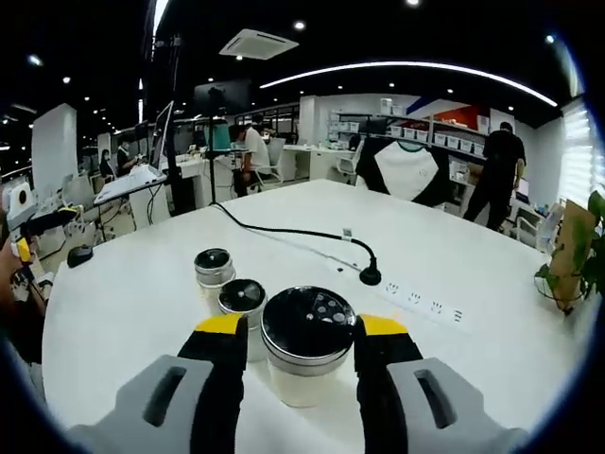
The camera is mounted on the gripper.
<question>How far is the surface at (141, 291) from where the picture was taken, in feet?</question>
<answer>0.8 ft.</answer>
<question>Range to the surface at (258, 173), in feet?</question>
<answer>7.4 ft.</answer>
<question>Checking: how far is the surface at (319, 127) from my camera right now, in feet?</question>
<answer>17.0 ft.</answer>
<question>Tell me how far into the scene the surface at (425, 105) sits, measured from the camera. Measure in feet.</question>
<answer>11.4 ft.</answer>
